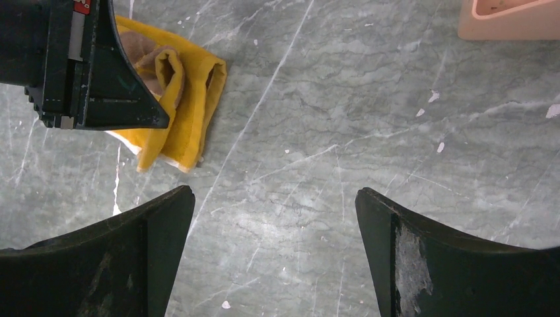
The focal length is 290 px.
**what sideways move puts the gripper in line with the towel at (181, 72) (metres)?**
Should be 0.092 m to the left.

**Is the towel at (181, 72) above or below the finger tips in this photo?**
The towel at (181, 72) appears above the finger tips in the photo.

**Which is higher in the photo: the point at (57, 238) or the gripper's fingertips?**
In the photo, the gripper's fingertips appear higher than the point at (57, 238).

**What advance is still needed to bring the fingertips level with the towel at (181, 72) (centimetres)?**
Around 15.0 cm to go.

